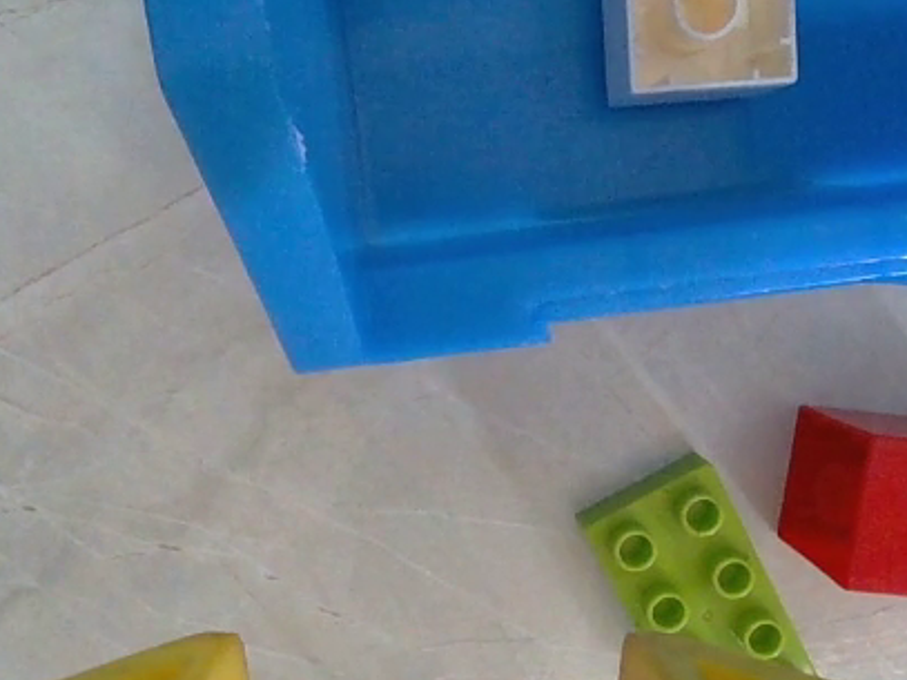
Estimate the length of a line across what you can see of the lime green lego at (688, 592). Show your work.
Actual size ≈ 3.1 cm
Opposite edges: (632, 621), (758, 558)
Size in pixels = √((758 - 632)² + (621 - 558)²) = 141 px
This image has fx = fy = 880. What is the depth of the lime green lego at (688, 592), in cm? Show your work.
Depth = focal length · actual size / size in pixels = 880 · 3.1 / 141 = 19.3 cm
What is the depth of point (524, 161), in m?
0.186
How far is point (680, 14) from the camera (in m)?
0.162
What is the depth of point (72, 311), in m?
0.189
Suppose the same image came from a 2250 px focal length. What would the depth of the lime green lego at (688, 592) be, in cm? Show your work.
Depth = focal length · actual size / size in pixels = 2250 · 3.1 / 141 = 49.5 cm
